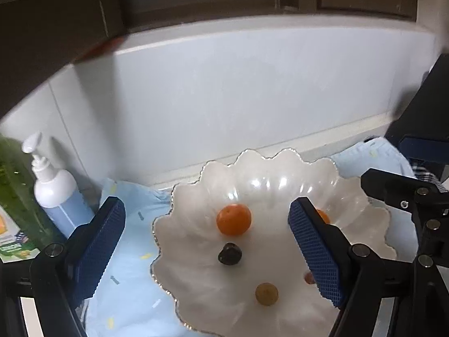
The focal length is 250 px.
the orange located at column 233, row 219 how wide
1. 7.2 cm
2. 4.5 cm
3. 2.9 cm
2
Depth check: which is nearer the camera, the green bottle or the orange located at column 233, row 219?
1. the orange
2. the green bottle
2
From the camera, how far is the white scalloped bowl?
1. 23.8 cm
2. 50.1 cm
3. 11.3 cm
1
